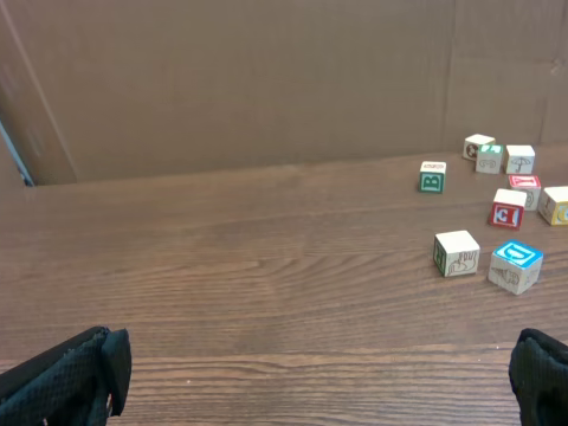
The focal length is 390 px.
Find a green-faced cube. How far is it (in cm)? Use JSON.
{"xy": [434, 167], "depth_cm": 48.9}
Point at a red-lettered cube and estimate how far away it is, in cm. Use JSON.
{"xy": [508, 211], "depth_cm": 40.3}
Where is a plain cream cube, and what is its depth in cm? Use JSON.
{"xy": [521, 154], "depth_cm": 49.6}
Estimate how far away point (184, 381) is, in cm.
28.8
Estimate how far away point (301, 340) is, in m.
0.311
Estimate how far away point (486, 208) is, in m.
0.446
